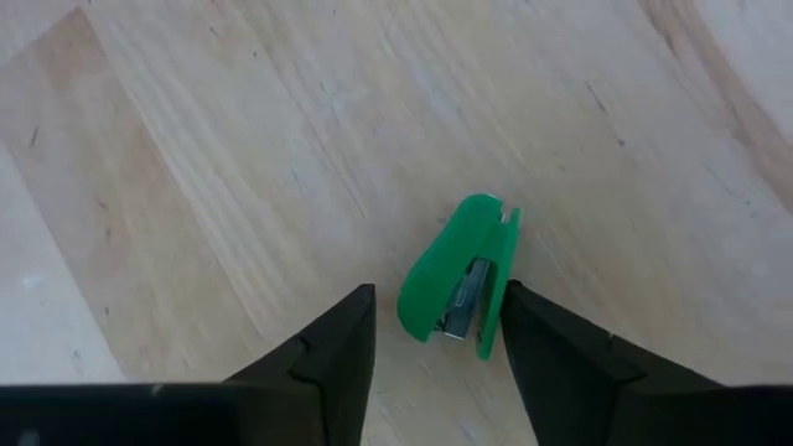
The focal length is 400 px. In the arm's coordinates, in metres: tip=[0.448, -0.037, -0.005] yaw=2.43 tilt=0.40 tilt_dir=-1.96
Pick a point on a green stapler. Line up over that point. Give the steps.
Green stapler: pixel (461, 285)
Going straight down, the gripper lands at: (437, 297)
Gap right in the image ≈ 0.006 m
Gap up in the image ≈ 0.005 m
Image right, in the arm's axes = (cos(yaw), sin(yaw)) = (cos(2.43), sin(2.43)) = (-0.757, 0.653)
Image up, in the arm's axes = (-sin(yaw), cos(yaw)) = (-0.653, -0.757)
Move = gap right × image right + gap up × image up = 0.006 × (-0.757, 0.653) + 0.005 × (-0.653, -0.757) = (-0.008, 0.000) m
Target = tip + move = (0.448, -0.037) + (-0.008, 0.000) = (0.440, -0.037) m
Distance to move = √((-0.008)² + 0.000²) = 0.008 m
Already lined up (within 0.02 m)? 0.008 < 0.02, so yes
